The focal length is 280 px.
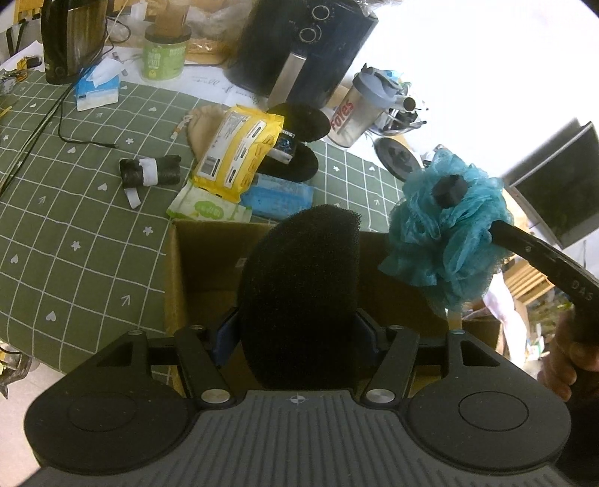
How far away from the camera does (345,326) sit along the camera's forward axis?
126 mm

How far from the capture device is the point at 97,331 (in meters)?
0.256

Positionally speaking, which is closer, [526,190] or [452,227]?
[452,227]

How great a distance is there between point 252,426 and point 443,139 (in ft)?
3.898

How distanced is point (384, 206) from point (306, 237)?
0.477 m

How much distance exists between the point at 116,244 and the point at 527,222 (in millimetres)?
1040

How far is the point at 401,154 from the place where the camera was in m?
0.662

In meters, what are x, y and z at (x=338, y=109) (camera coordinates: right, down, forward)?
(0.086, -0.287, 0.514)

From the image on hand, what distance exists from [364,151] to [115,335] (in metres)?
0.616

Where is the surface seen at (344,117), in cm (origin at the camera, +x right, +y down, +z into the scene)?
(9.6, -26.6, 50.8)

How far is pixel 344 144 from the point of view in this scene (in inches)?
22.42

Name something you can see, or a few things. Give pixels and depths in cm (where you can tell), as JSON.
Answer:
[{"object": "black foam sponge", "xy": [299, 292], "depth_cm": 12.4}, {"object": "green wipes pack", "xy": [208, 206], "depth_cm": 36.6}, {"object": "black roll", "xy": [149, 171], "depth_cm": 33.5}, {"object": "blue pack", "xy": [279, 195], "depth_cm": 43.4}, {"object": "pouf", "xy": [445, 228], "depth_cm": 19.3}, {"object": "open cardboard box", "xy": [202, 258]}]

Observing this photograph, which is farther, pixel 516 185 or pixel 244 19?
pixel 516 185

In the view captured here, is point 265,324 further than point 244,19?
No

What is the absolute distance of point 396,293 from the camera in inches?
12.68

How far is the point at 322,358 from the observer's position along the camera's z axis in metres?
0.122

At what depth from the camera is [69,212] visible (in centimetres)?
29.0

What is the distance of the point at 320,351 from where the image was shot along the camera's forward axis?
0.123 meters
